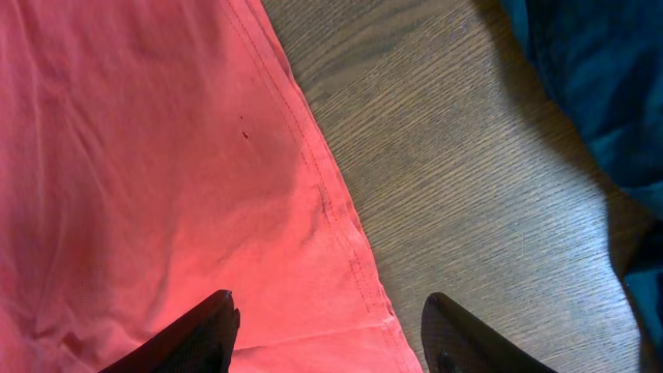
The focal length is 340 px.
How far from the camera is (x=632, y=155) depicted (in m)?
0.128

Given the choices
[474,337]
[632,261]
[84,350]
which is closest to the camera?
[474,337]

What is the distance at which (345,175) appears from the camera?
0.204 meters

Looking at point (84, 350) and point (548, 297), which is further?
point (84, 350)

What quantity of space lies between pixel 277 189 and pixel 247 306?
3.68 inches

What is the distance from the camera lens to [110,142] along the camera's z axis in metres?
0.249

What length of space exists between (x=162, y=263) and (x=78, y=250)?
89mm

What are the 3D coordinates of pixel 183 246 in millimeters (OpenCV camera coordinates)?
(-108, 45, 250)

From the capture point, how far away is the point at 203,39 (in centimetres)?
21.1

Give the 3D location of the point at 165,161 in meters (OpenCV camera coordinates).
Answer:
(-0.116, -0.017, 0.239)

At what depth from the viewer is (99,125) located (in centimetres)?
24.9

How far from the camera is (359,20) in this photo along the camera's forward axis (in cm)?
18.3

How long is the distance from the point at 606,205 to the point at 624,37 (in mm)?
86

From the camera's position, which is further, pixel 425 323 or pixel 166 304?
pixel 166 304

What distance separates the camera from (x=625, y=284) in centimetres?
17.4

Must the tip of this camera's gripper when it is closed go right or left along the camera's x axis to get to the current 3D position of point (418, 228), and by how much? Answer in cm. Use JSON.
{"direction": "right", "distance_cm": 5.3}

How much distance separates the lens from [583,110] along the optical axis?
0.136 m

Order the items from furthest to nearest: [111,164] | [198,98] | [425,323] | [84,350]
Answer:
[84,350] → [111,164] → [198,98] → [425,323]

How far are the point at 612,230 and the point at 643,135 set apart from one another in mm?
70

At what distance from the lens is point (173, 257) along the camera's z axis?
256 mm

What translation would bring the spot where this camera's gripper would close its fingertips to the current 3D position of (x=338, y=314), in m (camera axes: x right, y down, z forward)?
(0.007, 0.052, 0.131)

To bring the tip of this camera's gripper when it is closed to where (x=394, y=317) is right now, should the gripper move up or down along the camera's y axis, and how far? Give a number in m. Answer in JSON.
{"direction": "down", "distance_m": 0.050}

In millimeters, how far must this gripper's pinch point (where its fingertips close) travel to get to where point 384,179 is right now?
115

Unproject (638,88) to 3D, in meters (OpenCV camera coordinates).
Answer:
(0.113, -0.035, 0.122)

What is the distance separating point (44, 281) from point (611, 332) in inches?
17.16

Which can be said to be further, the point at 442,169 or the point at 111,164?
the point at 111,164

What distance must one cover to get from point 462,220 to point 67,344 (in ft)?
1.220
